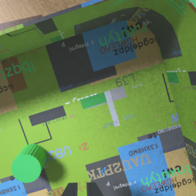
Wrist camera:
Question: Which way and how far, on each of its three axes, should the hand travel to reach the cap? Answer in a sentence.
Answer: 0.047m left, 0.001m up and 0.030m forward to get there.

